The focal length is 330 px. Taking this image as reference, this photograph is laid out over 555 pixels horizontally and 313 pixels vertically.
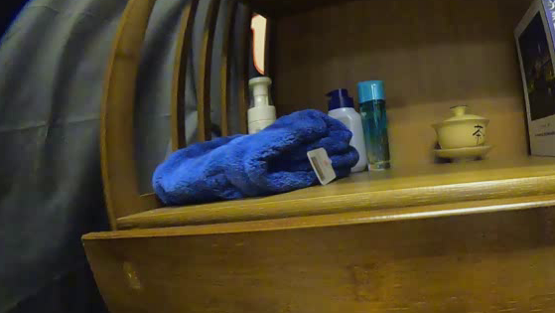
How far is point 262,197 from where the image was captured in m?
0.26

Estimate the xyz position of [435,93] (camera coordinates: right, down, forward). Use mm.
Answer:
(253, -129, 496)

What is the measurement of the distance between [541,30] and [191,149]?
44.9cm

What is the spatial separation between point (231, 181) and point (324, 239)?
12.5 centimetres

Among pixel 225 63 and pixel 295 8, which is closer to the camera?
pixel 225 63

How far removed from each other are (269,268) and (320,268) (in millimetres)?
34

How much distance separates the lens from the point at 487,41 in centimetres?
45.2

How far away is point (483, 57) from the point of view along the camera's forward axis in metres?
0.46

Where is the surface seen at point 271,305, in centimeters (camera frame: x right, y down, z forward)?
(-1.1, 10.3, 18.6)

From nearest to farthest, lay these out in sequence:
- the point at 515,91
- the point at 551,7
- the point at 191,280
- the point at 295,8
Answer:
the point at 191,280
the point at 551,7
the point at 515,91
the point at 295,8

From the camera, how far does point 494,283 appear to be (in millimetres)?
123

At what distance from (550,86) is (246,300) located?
418mm

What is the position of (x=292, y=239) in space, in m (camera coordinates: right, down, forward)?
(0.007, 0.054, 0.184)

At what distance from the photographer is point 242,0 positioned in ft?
1.77

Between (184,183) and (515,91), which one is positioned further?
(515,91)

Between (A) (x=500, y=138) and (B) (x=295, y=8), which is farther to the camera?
(B) (x=295, y=8)

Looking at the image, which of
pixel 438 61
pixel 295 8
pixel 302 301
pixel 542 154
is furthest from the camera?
pixel 295 8

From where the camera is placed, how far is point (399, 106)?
525 millimetres

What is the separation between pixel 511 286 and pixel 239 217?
0.580 ft

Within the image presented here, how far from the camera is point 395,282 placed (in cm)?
14.9

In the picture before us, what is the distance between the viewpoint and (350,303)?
16.0cm

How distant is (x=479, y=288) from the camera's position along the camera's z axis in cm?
12.7

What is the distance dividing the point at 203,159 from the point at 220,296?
14.3 cm
